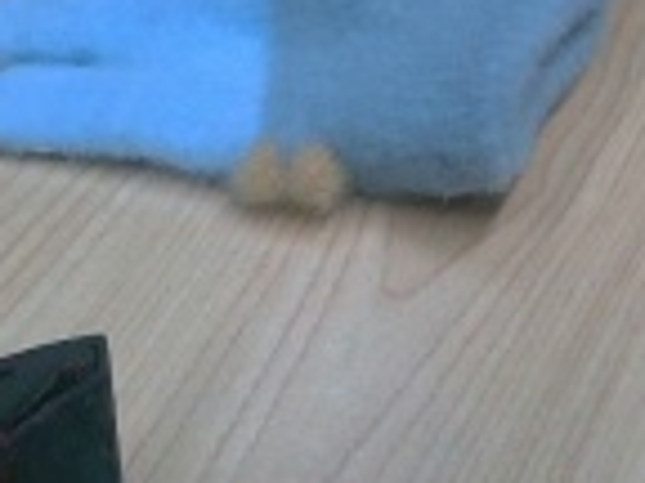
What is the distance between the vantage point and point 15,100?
18.7 cm

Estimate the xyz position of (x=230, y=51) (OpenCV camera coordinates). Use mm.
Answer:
(-15, -33, 181)

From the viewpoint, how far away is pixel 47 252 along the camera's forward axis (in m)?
0.169

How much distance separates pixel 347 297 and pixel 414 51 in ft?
0.143

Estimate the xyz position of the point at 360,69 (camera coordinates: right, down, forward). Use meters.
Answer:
(0.007, -0.028, 0.166)

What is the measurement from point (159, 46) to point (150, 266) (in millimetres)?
45

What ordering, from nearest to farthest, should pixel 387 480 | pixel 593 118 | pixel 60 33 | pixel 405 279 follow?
pixel 387 480 < pixel 405 279 < pixel 593 118 < pixel 60 33

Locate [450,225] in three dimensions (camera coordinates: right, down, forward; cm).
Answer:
(2.1, -0.2, 15.9)

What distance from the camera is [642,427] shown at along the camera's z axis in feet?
0.419

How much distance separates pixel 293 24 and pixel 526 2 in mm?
41

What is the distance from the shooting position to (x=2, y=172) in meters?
0.184

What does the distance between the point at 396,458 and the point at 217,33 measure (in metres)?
0.090

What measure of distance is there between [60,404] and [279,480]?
53 millimetres

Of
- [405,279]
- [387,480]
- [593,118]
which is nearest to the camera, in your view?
[387,480]

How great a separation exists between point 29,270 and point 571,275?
0.087 m

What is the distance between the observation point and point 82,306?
0.159 metres

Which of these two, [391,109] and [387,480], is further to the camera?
[391,109]

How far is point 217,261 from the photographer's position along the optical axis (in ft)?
0.530

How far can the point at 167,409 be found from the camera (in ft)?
0.467

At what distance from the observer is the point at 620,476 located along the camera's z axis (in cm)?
12.3

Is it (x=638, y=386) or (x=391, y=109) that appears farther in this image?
(x=391, y=109)

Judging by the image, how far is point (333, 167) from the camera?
163 mm

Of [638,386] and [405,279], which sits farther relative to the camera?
[405,279]
